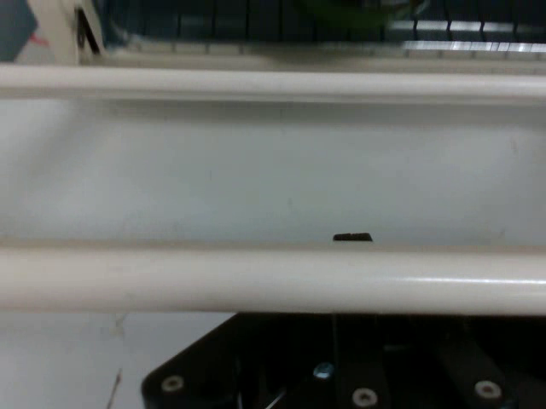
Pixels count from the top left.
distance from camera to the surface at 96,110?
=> 13.4 in
